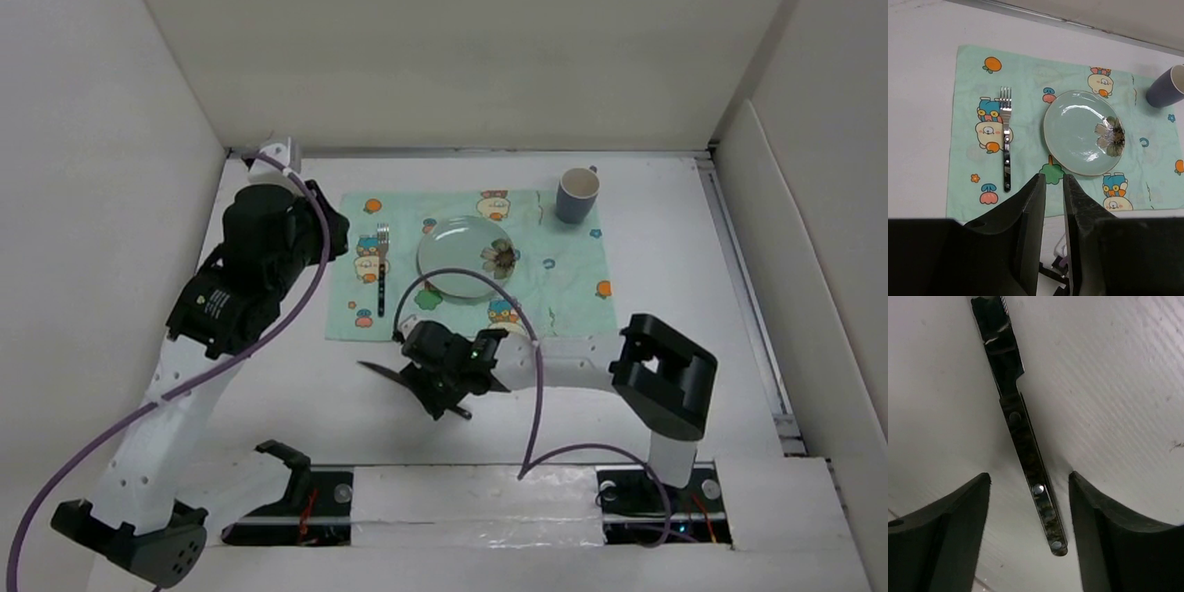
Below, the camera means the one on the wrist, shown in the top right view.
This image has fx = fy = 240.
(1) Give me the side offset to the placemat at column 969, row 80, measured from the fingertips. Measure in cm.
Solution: Estimate: 18.4 cm to the left.
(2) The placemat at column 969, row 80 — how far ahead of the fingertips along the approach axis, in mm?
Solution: Something like 342 mm.
